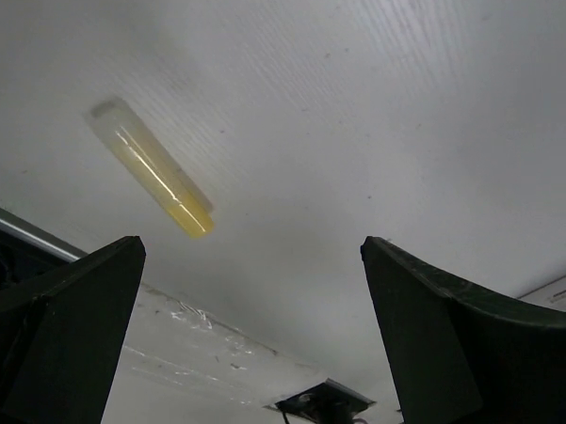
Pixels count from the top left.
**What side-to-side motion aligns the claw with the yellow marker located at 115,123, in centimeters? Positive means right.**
-9.0

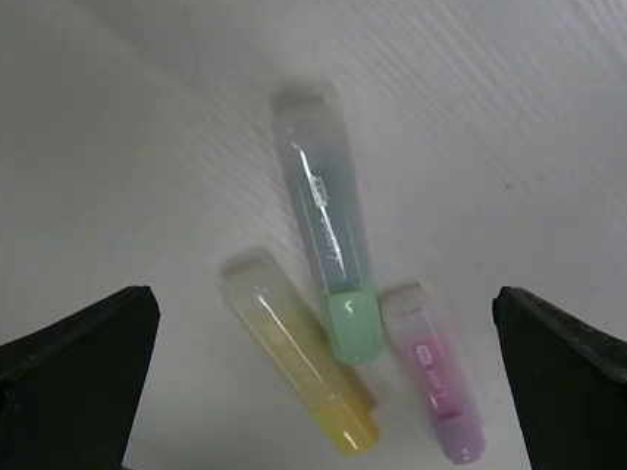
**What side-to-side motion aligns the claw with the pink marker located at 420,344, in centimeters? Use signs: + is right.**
+3.7

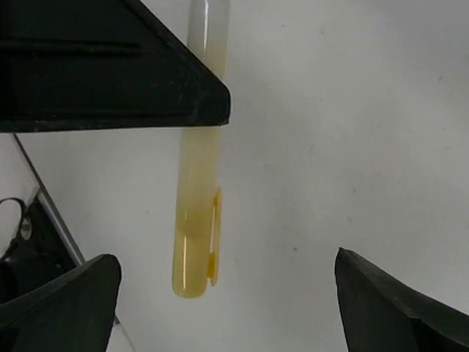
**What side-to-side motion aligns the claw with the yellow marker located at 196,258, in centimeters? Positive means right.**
-1.3

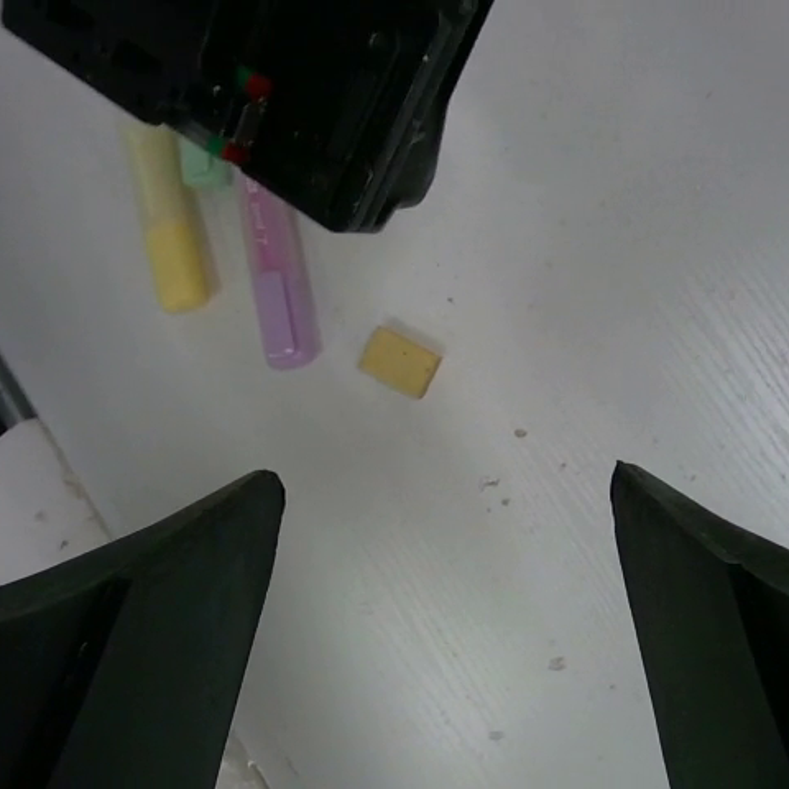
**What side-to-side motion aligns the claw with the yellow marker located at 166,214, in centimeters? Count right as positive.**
-14.0

